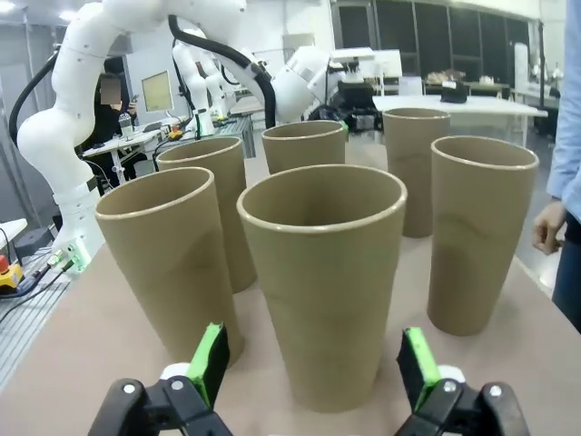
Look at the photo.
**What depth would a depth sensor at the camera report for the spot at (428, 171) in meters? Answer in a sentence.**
The distance between the camera and the spot at (428, 171) comes out to 0.357 meters.

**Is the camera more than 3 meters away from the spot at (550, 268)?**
nope

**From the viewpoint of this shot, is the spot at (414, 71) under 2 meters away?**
nope

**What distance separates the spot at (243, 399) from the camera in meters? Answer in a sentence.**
The spot at (243, 399) appears at a camera distance of 0.230 meters.

